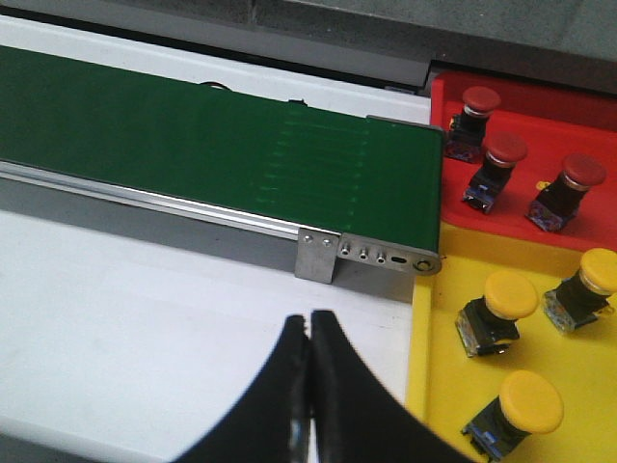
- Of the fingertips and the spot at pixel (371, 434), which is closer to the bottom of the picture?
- The spot at pixel (371, 434) is closer to the bottom edge than the fingertips.
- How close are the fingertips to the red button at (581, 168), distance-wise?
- Close to 39.5 centimetres.
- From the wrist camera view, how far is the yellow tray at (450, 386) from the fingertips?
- 28.9 centimetres, roughly.
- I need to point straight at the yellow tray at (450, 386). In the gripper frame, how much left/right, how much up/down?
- The in-plane displacement from the gripper axis to the yellow tray at (450, 386) amounts to 10.7 centimetres right and 17.7 centimetres down.
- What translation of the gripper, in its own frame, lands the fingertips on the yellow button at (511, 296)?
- Move 13.9 centimetres right, 9.5 centimetres down and 19.6 centimetres forward.
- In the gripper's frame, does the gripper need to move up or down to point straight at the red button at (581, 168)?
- In the end effector's frame, pointing straight at the red button at (581, 168) requires the gripper to move down.
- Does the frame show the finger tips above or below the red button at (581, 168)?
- In the frame, the finger tips are below the red button at (581, 168).
